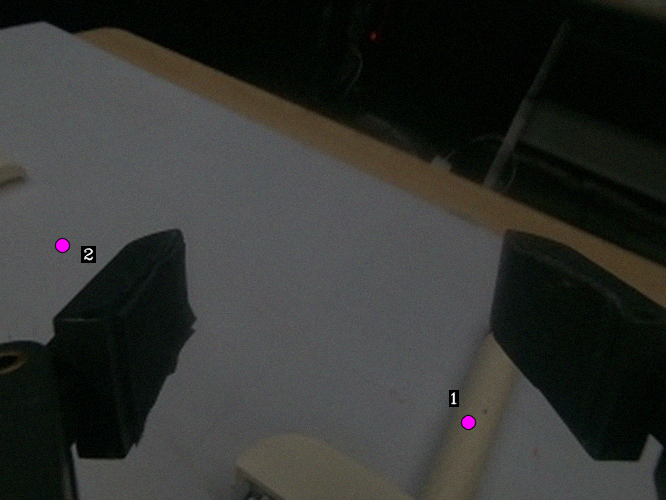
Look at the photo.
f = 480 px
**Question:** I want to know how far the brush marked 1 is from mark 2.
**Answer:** Estimated: 262 mm.

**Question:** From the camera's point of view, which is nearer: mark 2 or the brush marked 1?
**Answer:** It's the brush marked 1.

